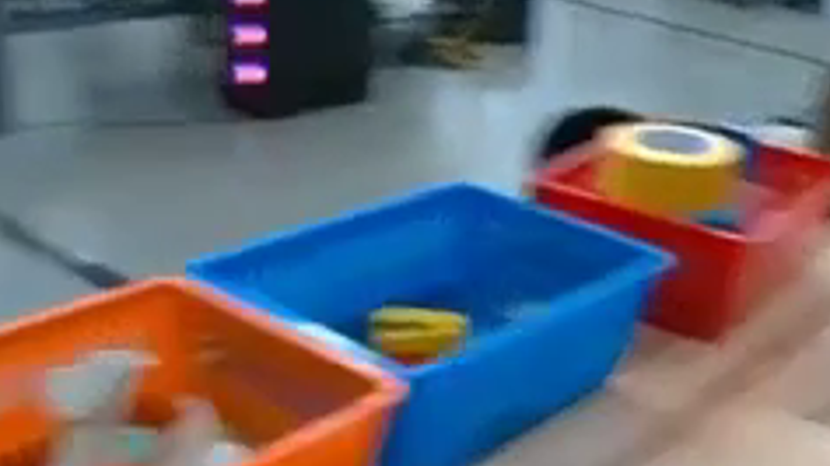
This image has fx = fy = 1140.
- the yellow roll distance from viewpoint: 50.7 centimetres
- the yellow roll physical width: 6.6 centimetres
